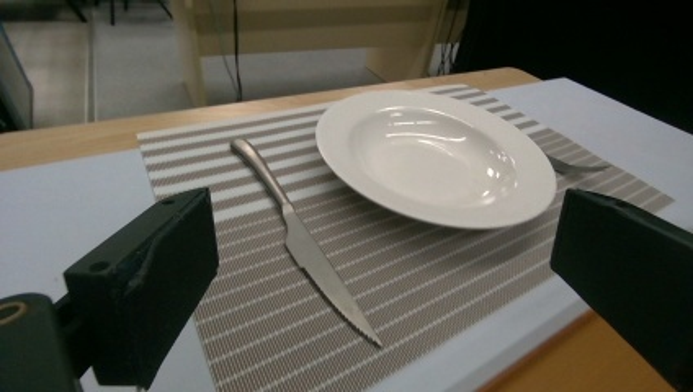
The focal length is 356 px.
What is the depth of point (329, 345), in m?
0.20
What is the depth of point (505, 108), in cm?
48.6
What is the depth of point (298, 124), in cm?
38.7
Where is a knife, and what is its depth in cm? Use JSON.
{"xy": [303, 242], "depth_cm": 25.7}
